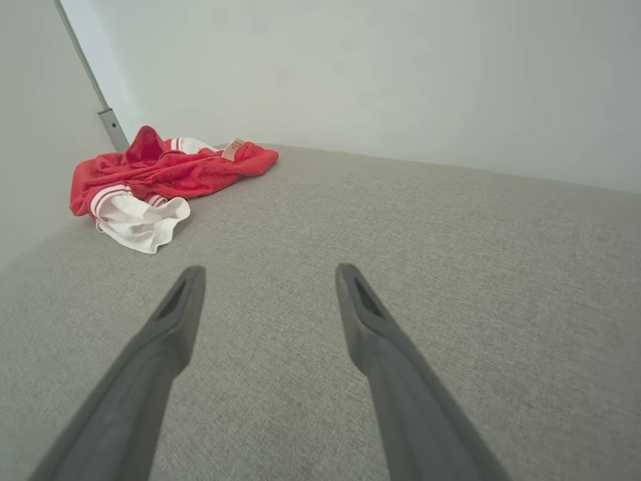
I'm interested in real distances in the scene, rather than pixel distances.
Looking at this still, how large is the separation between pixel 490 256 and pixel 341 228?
116 mm

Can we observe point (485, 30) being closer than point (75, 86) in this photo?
Yes

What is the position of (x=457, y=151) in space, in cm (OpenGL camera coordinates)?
(21.2, 13.8, -54.0)

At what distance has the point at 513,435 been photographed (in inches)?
5.85

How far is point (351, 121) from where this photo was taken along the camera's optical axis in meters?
0.611

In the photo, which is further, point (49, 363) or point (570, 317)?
point (49, 363)

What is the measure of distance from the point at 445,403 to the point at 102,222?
40.2 centimetres

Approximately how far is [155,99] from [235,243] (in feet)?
2.641

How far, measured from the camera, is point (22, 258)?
378mm

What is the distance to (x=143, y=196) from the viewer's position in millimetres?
372

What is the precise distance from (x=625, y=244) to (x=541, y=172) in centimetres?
28.5

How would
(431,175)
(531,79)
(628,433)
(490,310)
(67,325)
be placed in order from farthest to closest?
1. (531,79)
2. (431,175)
3. (67,325)
4. (490,310)
5. (628,433)

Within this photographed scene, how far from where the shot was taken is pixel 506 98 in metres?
0.469

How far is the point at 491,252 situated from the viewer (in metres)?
0.247

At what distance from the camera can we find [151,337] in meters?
0.073

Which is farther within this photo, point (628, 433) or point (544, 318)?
point (544, 318)

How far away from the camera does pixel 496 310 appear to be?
20.4 centimetres

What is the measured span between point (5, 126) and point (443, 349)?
42.07 inches

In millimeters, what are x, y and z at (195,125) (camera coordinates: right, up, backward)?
(-330, 308, -856)

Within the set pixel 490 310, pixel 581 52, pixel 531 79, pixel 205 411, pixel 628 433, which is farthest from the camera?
pixel 531 79

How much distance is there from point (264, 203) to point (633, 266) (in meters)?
0.298

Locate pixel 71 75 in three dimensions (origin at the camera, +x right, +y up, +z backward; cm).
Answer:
(-67.5, 45.3, -83.1)

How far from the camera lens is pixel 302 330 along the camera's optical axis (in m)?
0.212
